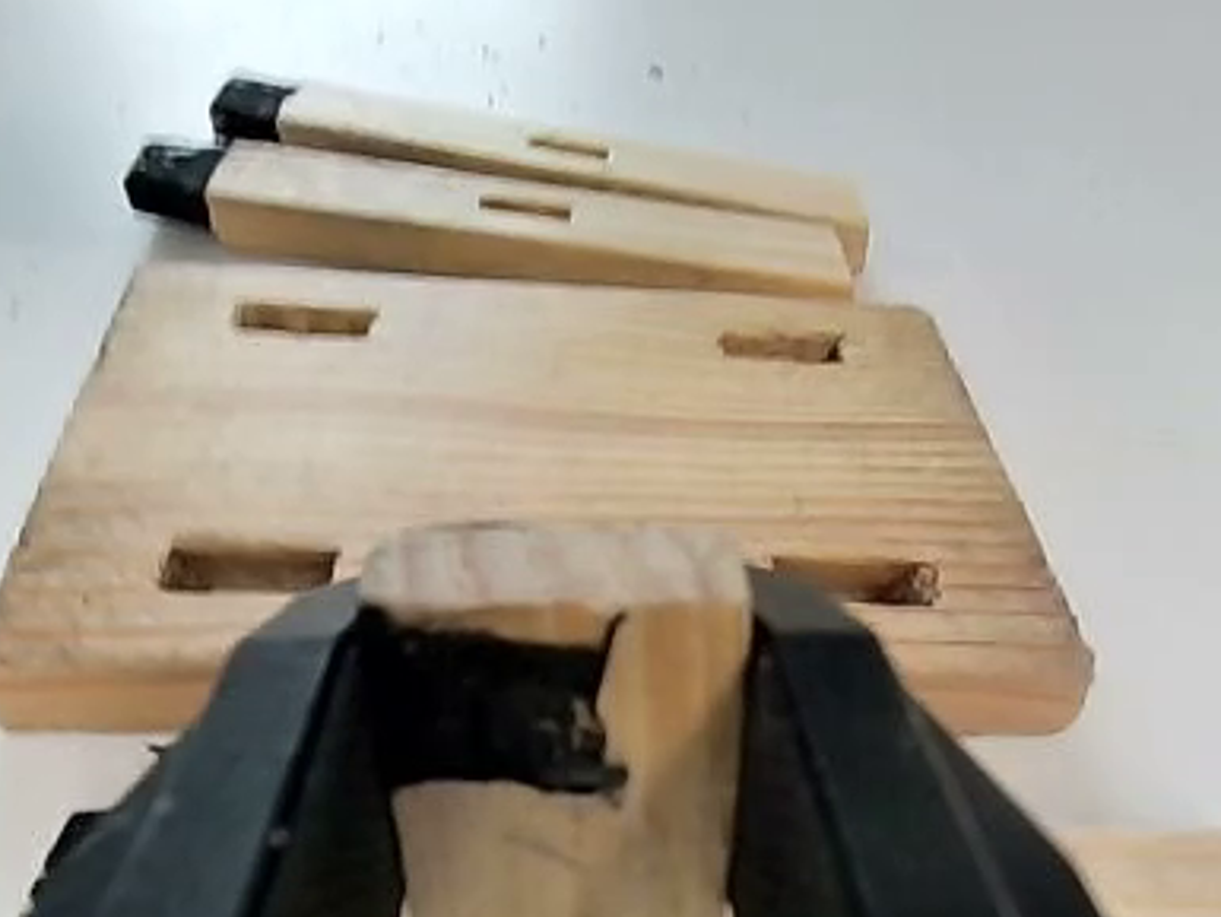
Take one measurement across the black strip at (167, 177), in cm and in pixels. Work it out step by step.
Physical size ≈ 2.7 cm
Edges: (130, 169), (208, 186)
Size in pixels = √((208 - 130)² + (186 - 169)²) = 80 px
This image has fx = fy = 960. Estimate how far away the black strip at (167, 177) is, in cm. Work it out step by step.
Distance from the camera = focal length × physical size / size in pixels = 960 × 2.7 / 80 = 32.4 cm
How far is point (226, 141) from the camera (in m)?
0.346
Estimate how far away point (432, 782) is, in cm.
8.3
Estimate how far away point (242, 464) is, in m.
0.225
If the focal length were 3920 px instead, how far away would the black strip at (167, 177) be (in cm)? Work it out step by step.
Distance from the camera = focal length × physical size / size in pixels = 3920 × 2.7 / 80 = 132.3 cm
